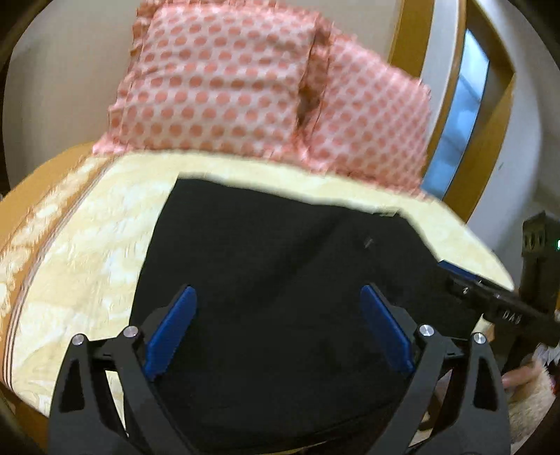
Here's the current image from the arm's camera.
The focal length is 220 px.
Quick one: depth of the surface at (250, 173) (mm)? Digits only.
360

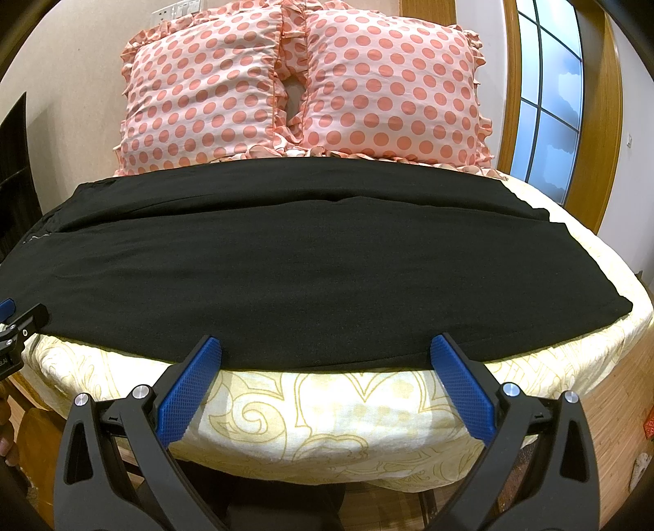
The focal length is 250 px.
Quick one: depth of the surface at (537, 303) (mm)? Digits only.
127

